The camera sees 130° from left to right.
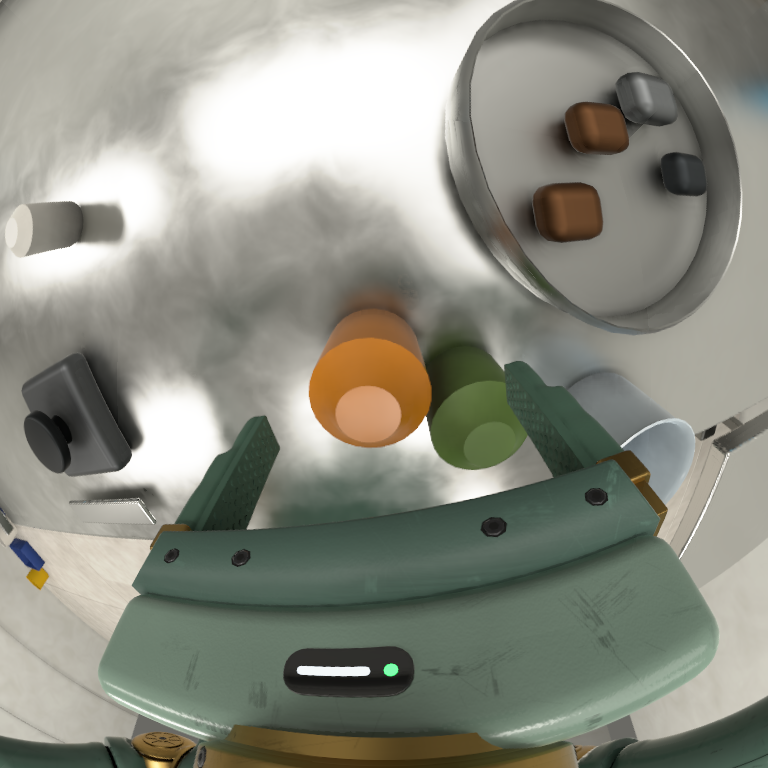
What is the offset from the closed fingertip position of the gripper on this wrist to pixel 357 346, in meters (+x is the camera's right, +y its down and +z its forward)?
(-0.014, -0.030, 0.018)

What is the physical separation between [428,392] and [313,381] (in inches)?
2.46

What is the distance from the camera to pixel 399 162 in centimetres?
19.2

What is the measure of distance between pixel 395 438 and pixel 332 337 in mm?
72

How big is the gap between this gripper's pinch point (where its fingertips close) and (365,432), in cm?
2.6

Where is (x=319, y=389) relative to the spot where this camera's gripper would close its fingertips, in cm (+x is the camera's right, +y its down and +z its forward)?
(-3.5, -0.9, 2.6)

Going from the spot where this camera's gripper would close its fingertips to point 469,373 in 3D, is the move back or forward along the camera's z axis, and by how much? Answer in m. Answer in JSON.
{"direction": "forward", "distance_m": 0.051}

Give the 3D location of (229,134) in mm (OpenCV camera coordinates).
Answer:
(-109, -177, 177)

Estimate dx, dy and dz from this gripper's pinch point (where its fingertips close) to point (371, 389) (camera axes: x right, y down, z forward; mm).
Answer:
(-7, -9, 9)

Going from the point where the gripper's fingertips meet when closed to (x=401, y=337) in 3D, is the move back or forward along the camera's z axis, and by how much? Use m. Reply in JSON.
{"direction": "forward", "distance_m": 0.037}

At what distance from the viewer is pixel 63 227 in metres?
0.17

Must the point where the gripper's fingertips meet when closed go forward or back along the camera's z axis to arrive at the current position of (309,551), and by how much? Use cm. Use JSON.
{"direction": "back", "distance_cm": 9.3}

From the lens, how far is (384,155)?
0.19 metres

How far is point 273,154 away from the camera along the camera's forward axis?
0.19 metres

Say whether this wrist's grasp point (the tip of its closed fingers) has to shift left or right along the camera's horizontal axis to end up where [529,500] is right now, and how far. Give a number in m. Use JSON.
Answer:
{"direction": "right", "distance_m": 0.027}

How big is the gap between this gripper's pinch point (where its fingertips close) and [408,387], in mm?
26

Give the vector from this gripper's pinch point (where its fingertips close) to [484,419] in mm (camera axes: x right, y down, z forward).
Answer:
(55, 8, 31)

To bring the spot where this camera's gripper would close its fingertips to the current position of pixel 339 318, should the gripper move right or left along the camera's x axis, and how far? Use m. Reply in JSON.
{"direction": "left", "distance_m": 0.032}

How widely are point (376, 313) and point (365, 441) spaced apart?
91 mm

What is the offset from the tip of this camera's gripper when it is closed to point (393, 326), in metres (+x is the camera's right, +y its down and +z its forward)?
(0.005, -0.046, 0.051)
